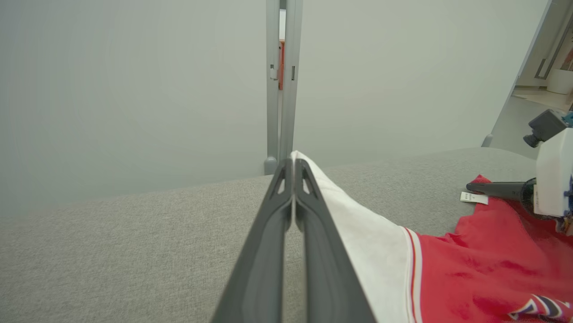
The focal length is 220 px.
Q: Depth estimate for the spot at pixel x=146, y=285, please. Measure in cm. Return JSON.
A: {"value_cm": 18.0}
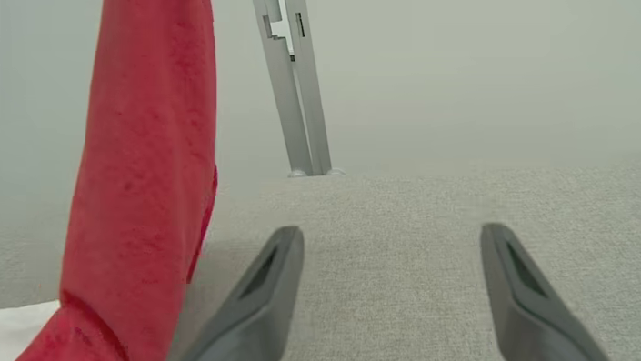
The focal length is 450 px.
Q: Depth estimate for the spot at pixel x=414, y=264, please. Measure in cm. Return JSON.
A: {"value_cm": 30.6}
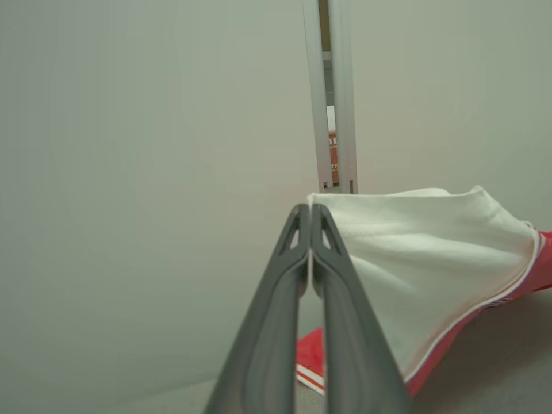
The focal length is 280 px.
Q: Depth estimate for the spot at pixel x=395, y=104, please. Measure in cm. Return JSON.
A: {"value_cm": 54.0}
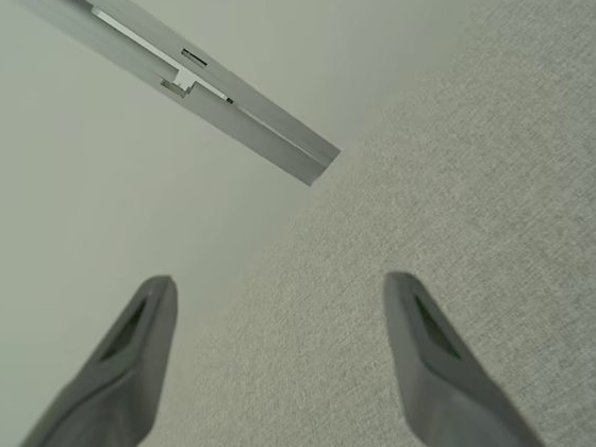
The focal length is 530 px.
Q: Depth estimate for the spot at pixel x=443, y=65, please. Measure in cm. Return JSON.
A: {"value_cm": 37.4}
